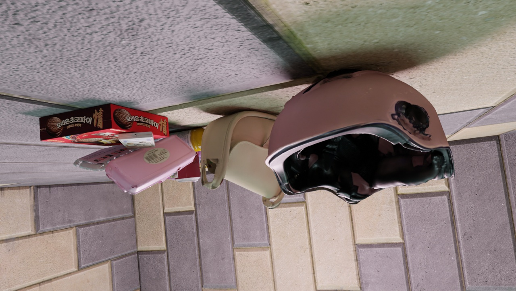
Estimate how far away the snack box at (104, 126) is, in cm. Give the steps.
Opposite edges: (39, 124), (168, 124)
Actual size ≈ 21.5 cm
Size in the image = 168 - 39 = 129 px
Focal length ≈ 370 px
Depth = focal length · actual size / size in the image = 370 · 21.5 / 129 = 61.7 cm
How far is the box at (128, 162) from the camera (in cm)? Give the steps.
Opposite edges: (78, 165), (189, 145)
Actual size ≈ 22.3 cm
Size in the image = √((189 - 78)² + (165 - 145)²) = 113 px
Depth = focal length · actual size / size in the image = 370 · 22.3 / 113 = 73.0 cm
